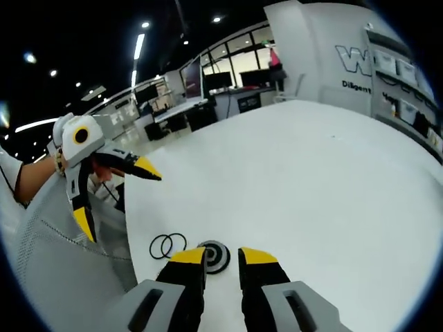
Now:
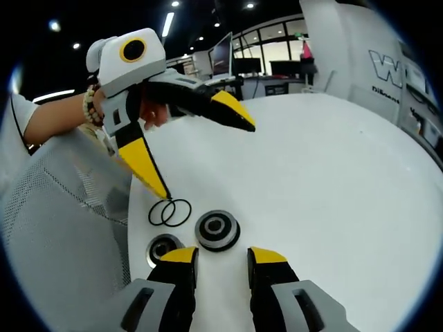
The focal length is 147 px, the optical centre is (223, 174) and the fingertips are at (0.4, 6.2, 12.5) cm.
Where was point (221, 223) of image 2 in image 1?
[213, 251]
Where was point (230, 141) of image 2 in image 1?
[210, 164]
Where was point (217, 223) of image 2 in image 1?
[210, 252]
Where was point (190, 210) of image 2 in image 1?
[185, 243]
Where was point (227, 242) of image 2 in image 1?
[221, 266]
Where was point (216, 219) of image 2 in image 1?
[209, 249]
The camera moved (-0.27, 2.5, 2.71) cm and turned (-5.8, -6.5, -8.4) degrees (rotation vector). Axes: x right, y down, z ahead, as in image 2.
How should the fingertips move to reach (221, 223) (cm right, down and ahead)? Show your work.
Match in image 1: (213, 251)
Lens distortion: small
Without the rotation = (213, 251) rotated by (5.8, 6.5, 8.4) degrees = (220, 232)
Shift in y = 232 − 223 = 9 px, too small to triangulate
Depth by eye ≈ 13.7 cm
Right of the camera = (x − centre x) × depth ÷ focal length = (221 − 223) × 13.7 ÷ 147 = -0.2 cm
Down from the camera = (y − centre y) × depth ÷ focal length = (223 − 174) × 13.7 ÷ 147 = 4.6 cm
From the fingertips = (right, down, depth) − fingertips = (-0.2, 4.6, 13.7) − (0.4, 6.2, 12.5) = (-0.6, -1.6, 1.2) cm
Would closing now pinch that exact spot? maybe
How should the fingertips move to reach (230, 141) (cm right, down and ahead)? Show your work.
Match in image 1: (210, 164)
Lens distortion: small
Without the rotation = (210, 164) rotated by (5.8, 6.5, 8.4) degrees = (229, 148)
Shift in y = 148 − 141 = 7 px, too small to triangulate
Depth by eye ≈ 30.6 cm
Right of the camera ≈ 1.4 cm
Down from the camera ≈ -7.1 cm
From the fingertips = (right, down, depth) − fingertips = (1.4, -7.1, 30.6) − (0.4, 6.2, 12.5) = (1.0, -13.3, 18.1) cm
Would closing now pinch that exact spot? no
